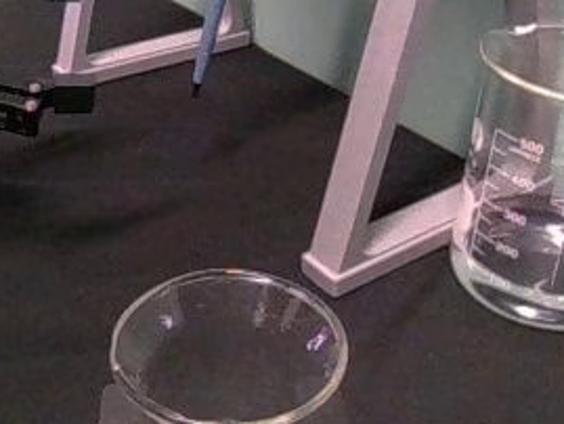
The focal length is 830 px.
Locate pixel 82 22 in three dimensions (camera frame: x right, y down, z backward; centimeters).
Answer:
(-13.7, -13.1, -55.2)

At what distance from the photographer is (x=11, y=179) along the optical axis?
0.471 meters

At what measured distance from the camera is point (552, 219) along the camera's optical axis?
0.367 meters

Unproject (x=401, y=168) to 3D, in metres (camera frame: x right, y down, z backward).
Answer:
(0.071, -0.027, -0.509)

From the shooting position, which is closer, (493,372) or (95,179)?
(493,372)

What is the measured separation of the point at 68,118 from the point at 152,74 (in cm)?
9.0

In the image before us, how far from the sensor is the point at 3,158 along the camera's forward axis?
49.1 cm

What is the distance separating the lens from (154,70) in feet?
2.008

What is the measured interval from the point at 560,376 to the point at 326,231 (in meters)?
0.118

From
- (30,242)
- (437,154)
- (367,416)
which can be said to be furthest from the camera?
(437,154)

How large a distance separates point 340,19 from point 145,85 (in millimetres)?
146

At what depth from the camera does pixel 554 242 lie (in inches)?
14.66

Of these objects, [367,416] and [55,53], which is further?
[55,53]

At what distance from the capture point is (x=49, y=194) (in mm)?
461

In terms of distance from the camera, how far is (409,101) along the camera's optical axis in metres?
0.545

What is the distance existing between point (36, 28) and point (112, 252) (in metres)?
0.330

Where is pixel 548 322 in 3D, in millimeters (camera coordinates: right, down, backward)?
(119, 49, -392)

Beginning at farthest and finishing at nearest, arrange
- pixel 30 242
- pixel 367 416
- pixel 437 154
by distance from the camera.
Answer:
pixel 437 154 > pixel 30 242 > pixel 367 416

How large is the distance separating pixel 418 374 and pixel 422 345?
0.065ft

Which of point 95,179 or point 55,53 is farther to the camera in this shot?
point 55,53

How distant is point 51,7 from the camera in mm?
715

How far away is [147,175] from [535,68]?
22.1cm

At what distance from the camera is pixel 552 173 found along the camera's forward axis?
0.355 m
